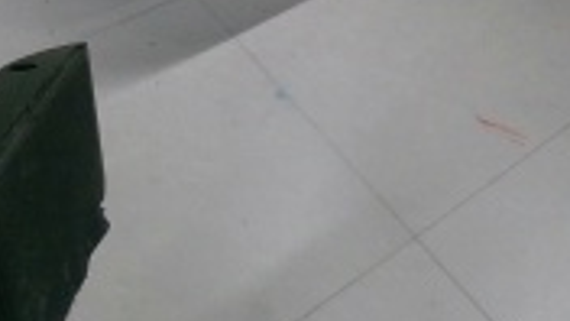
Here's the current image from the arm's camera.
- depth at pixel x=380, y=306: 15 cm
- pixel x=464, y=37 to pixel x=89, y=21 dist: 10 cm
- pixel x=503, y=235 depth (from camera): 16 cm
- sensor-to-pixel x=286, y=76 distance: 18 cm
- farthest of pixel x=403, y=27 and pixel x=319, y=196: pixel x=403, y=27
